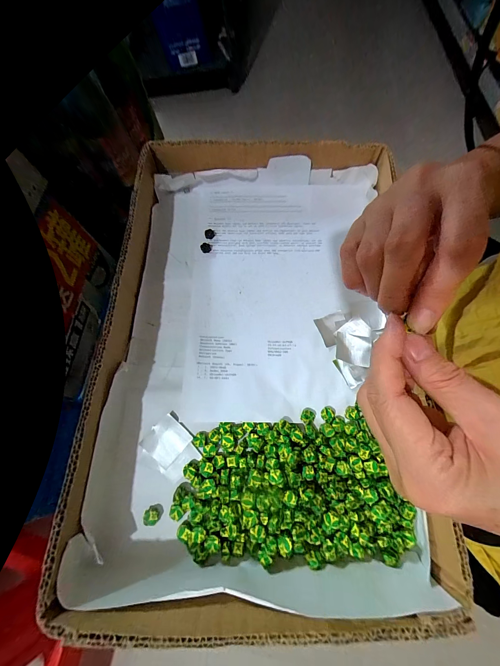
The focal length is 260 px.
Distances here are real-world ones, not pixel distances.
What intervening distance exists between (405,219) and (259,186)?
0.260 metres

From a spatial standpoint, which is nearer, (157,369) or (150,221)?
(157,369)

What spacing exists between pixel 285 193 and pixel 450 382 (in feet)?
1.003

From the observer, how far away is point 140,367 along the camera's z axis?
0.272 meters

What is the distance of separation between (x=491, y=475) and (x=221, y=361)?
21.2 centimetres

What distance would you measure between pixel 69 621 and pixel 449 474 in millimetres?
233

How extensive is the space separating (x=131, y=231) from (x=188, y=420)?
0.200 meters

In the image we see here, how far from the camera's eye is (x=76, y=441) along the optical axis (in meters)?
0.196

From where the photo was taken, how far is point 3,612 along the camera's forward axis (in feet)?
1.246

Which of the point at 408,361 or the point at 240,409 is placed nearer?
the point at 408,361

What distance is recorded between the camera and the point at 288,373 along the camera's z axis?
0.269m

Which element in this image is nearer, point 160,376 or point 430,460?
point 430,460

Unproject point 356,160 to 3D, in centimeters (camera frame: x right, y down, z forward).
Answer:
(13.0, -21.0, 31.8)

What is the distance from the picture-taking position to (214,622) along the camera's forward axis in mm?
165

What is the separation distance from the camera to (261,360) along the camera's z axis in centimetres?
27.4

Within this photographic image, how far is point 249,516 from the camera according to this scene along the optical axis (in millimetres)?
211

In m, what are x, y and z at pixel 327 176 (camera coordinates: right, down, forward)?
(0.100, -0.202, 0.336)

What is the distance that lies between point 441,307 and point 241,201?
28.6 centimetres

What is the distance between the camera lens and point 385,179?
1.021ft

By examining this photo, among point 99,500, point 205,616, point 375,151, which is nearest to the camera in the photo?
point 205,616

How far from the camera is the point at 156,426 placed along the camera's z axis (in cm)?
24.4

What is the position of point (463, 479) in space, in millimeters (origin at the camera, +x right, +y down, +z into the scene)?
(87, 59, 106)

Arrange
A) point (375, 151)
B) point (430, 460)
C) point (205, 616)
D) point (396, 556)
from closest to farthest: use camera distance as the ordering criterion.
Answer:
point (430, 460) < point (205, 616) < point (396, 556) < point (375, 151)
